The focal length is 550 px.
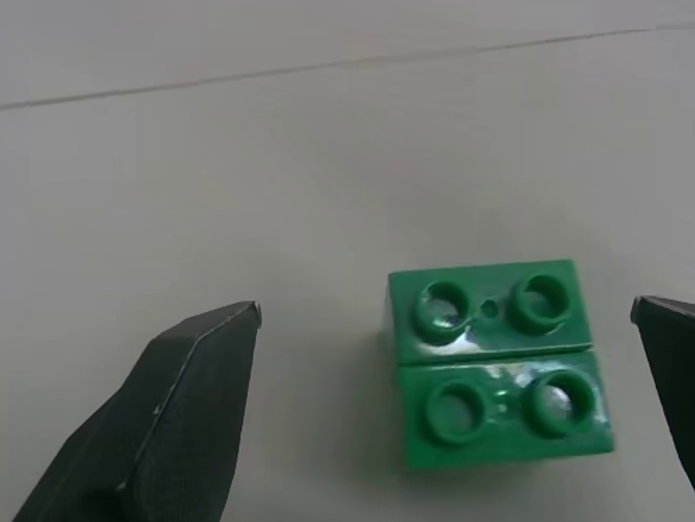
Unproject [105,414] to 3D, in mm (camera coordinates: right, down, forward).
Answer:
(-27, 17, 63)

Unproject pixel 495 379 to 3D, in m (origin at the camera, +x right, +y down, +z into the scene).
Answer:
(0.026, 0.020, 0.093)

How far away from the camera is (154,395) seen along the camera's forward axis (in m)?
0.07

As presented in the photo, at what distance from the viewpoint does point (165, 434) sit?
0.06 metres

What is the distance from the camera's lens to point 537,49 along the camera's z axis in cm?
16.0

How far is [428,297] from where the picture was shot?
102 millimetres

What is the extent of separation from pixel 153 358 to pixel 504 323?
0.192 feet

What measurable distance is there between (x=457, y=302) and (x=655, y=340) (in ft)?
0.12

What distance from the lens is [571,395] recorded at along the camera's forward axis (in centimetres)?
9.1

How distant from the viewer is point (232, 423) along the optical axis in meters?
0.09

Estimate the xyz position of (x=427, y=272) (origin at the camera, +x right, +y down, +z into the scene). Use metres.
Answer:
(0.015, 0.002, 0.101)

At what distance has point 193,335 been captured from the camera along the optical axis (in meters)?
0.08

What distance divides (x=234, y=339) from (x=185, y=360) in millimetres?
19

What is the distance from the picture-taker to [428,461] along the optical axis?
0.09 meters

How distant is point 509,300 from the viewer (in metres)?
0.10
